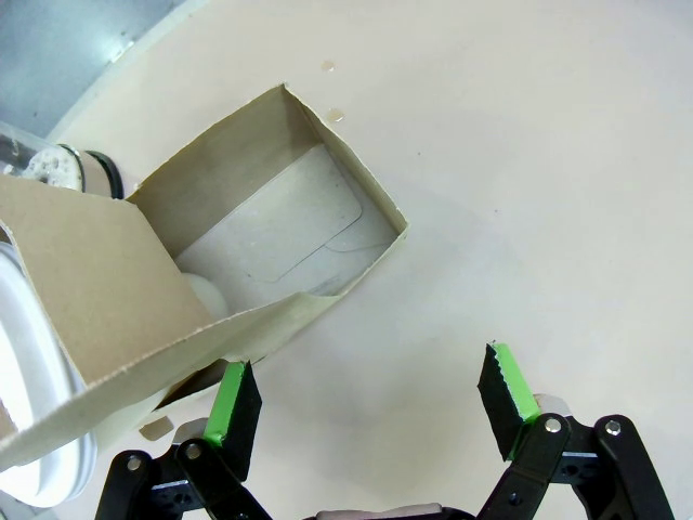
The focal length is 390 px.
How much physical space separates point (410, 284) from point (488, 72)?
157mm

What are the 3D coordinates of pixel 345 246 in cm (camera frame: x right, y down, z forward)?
(0.0, -1.2, 24.3)

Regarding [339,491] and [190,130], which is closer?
[339,491]

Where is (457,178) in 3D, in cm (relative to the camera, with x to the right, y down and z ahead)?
(7.0, -5.5, 23.6)

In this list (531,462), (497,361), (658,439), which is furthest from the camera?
(658,439)

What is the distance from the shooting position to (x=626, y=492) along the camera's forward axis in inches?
2.43

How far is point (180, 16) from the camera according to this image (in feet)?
0.91

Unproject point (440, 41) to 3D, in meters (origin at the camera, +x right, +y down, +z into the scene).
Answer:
(0.067, -0.159, 0.243)

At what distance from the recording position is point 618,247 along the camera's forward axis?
219 mm

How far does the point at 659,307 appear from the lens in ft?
0.70

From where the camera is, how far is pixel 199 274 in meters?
0.26

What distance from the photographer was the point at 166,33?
27.8 cm

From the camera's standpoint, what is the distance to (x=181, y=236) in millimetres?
239

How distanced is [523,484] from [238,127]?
0.19m

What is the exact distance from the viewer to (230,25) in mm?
265

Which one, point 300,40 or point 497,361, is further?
point 300,40

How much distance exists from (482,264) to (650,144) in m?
0.17

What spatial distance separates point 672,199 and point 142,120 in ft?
1.35

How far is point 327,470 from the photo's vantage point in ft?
0.77

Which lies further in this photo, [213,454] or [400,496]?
[400,496]

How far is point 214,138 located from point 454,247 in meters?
0.15

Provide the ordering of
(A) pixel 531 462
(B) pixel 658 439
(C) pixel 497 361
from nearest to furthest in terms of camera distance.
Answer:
(A) pixel 531 462 → (C) pixel 497 361 → (B) pixel 658 439

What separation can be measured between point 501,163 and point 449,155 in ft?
0.11
